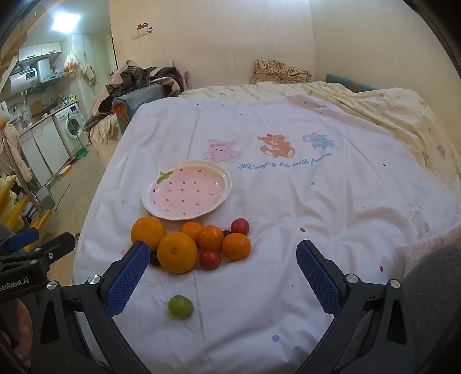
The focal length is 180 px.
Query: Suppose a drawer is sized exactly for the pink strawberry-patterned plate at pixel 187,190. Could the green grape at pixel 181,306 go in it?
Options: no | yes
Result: yes
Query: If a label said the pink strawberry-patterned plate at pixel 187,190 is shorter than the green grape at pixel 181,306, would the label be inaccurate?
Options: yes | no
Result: yes
